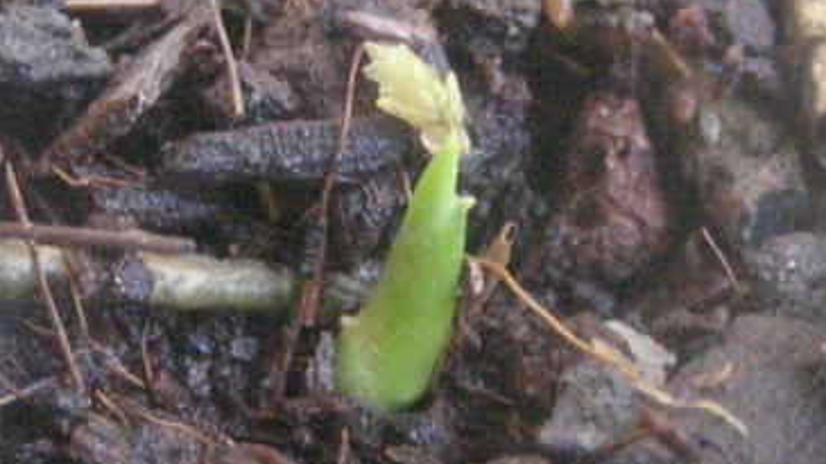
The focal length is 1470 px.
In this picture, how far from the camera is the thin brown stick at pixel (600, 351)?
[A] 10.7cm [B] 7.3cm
[A]
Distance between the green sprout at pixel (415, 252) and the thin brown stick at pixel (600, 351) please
1.6cm
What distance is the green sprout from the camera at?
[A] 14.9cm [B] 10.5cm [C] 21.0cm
[B]
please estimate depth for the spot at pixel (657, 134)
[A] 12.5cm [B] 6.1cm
[A]
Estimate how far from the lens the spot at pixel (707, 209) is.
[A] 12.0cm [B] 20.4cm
[A]
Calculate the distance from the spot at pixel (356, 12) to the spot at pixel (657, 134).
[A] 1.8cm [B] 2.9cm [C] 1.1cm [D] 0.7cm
[B]
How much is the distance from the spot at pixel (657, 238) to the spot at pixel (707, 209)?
0.5cm
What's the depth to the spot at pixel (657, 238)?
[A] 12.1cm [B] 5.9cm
[A]
